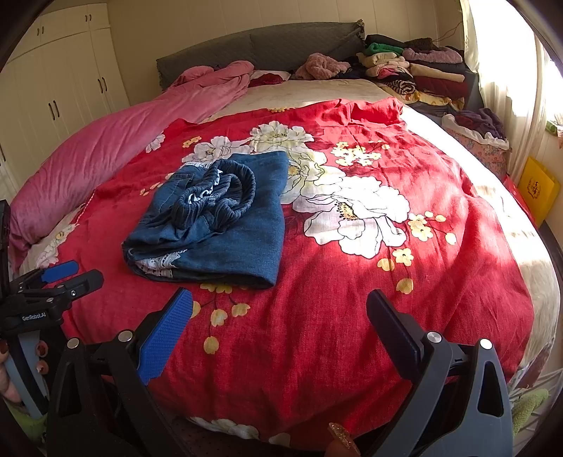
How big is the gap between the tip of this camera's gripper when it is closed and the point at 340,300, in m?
0.07

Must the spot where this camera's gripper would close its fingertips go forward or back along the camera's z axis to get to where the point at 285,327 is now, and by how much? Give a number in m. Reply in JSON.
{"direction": "forward", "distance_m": 0.041}

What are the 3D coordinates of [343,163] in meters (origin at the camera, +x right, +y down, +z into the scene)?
(0.109, -0.116, 0.347)

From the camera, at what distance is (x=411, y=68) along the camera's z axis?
1.05 meters

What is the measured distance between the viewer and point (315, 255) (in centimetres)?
21.6

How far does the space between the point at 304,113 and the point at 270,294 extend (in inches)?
18.55

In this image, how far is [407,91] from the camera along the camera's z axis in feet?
3.66

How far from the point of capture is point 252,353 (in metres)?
0.16

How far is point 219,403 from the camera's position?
0.483 ft

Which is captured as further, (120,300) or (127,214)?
(127,214)

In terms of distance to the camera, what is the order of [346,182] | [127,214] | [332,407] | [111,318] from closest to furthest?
[332,407]
[111,318]
[346,182]
[127,214]

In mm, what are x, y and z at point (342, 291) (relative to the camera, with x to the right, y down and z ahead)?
(56, 53, 182)

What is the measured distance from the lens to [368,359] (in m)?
0.14

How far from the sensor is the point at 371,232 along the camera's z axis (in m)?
0.22

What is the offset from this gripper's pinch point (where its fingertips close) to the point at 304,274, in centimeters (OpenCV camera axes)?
(2.3, 0.4, 7.3)

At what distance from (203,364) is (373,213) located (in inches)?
9.57

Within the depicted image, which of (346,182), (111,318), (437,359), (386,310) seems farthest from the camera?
(346,182)

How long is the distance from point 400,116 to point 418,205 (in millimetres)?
472

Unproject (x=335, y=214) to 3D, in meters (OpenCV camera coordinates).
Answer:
(0.065, -0.020, 0.246)

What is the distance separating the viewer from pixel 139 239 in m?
0.20

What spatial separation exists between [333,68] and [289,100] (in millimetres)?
896

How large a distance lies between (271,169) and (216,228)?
127 millimetres

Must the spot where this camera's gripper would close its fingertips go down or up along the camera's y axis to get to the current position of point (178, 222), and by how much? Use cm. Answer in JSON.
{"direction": "up", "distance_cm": 4.6}

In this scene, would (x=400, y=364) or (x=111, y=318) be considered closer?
(x=400, y=364)

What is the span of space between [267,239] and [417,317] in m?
0.16

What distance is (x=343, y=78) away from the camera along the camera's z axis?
1.30 m

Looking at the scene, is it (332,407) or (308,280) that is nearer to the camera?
(332,407)
